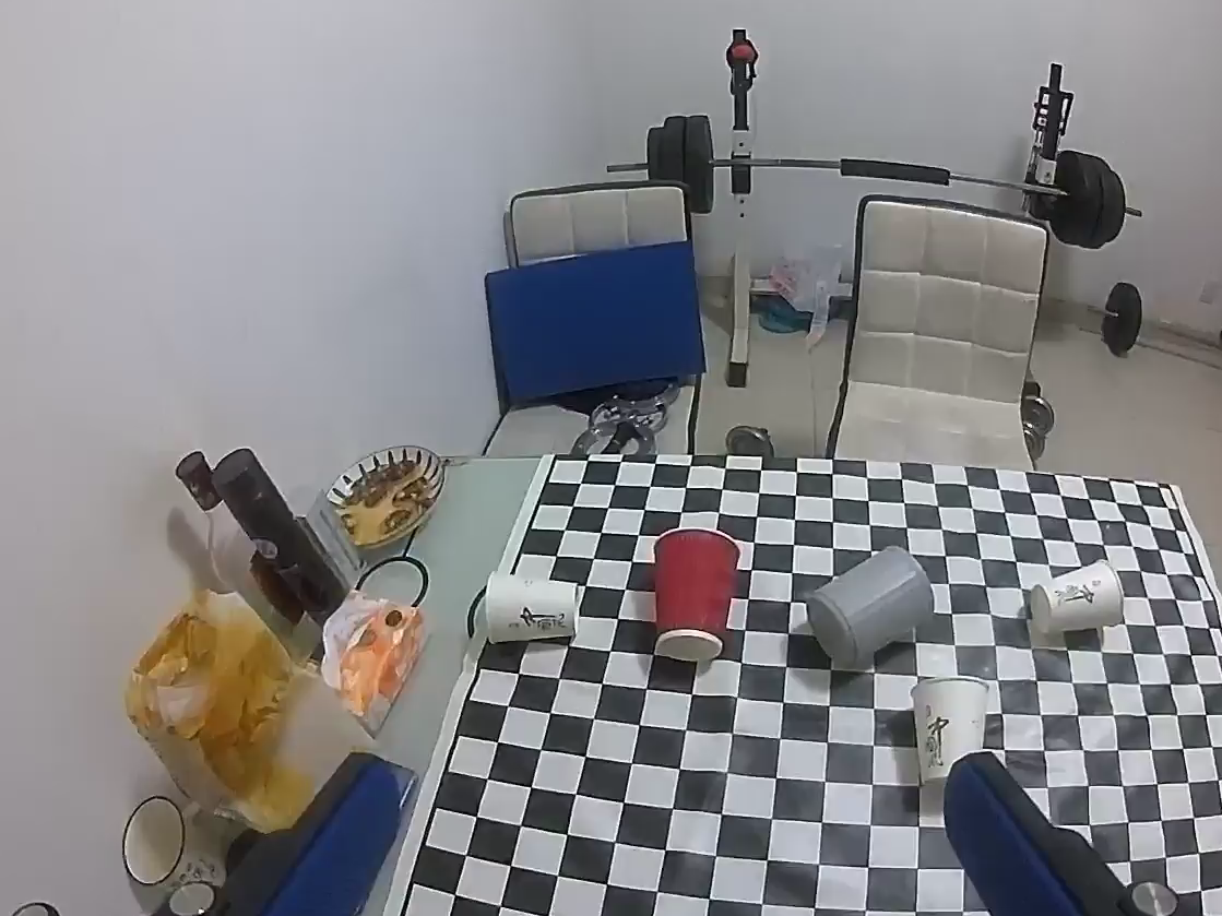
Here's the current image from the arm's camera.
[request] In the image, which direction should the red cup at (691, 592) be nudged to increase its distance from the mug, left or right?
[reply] right
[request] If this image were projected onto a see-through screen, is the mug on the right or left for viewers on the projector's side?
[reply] left
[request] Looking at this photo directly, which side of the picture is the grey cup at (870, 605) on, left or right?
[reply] right
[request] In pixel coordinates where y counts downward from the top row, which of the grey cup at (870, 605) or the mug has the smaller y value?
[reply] the grey cup
